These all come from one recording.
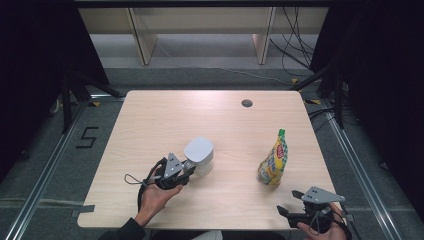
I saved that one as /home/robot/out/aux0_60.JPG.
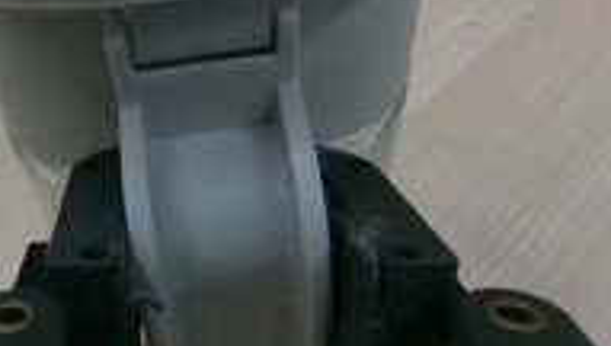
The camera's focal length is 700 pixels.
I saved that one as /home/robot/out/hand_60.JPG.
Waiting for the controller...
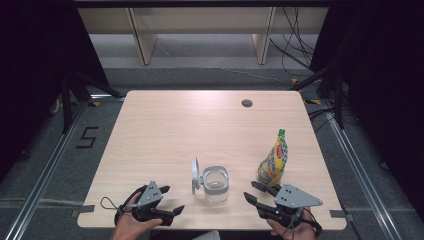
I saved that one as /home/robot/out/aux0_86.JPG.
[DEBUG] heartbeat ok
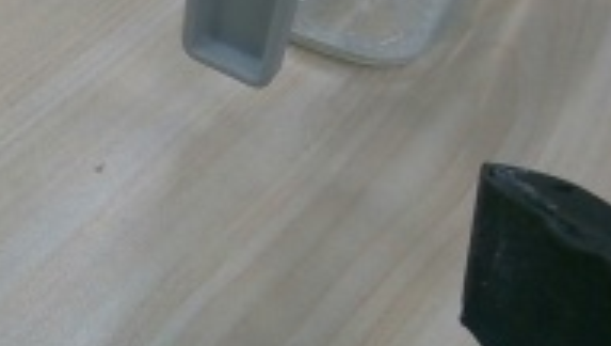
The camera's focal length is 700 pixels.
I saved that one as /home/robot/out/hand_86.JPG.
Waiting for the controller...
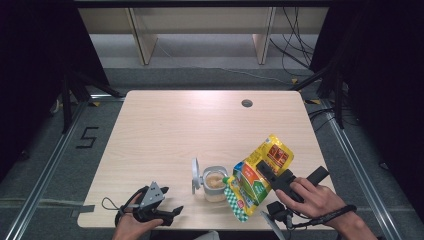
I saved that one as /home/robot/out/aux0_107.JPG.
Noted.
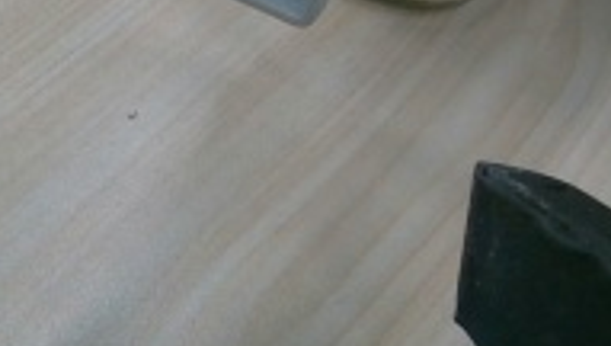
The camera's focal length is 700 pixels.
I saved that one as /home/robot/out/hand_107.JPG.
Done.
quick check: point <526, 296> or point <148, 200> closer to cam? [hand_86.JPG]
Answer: point <526, 296>
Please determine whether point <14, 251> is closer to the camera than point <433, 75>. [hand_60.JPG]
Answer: yes
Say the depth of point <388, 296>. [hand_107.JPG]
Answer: roughly 13.9cm
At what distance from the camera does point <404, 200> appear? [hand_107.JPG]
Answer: roughly 15.1cm
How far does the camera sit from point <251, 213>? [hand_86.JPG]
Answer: roughly 15.9cm
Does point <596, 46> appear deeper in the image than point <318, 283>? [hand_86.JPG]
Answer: yes
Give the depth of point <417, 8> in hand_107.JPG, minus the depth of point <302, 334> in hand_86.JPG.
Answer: 3.8cm
